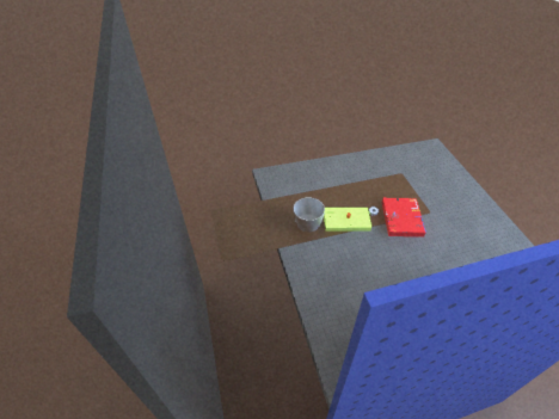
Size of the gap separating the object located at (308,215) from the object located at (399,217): 205 millimetres
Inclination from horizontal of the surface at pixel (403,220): 0 degrees
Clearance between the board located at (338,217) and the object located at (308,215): 12 millimetres
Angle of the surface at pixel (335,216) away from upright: 89 degrees
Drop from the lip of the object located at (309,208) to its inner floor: 63 millimetres
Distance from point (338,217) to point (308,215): 96 millimetres
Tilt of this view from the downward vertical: 43 degrees
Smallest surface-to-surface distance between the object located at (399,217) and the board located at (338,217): 53 millimetres
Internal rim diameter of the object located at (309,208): 92 millimetres
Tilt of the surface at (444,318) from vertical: 0 degrees
